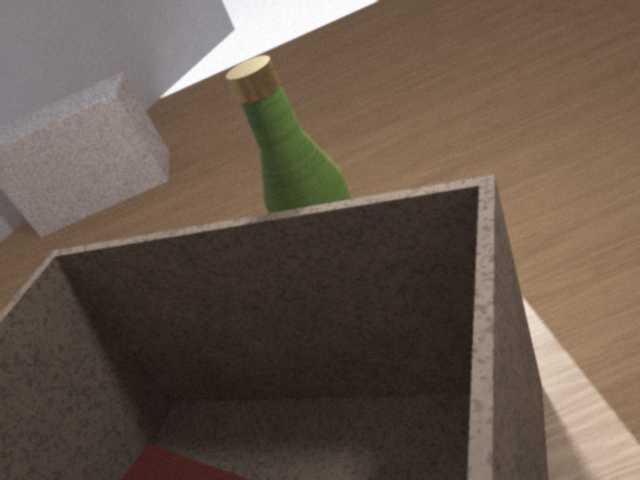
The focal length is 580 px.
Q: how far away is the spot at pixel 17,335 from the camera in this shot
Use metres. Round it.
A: 0.4 m from the camera.
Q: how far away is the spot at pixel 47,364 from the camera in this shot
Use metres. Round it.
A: 0.4 m from the camera.
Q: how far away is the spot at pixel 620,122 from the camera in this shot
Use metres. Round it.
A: 2.2 m from the camera.
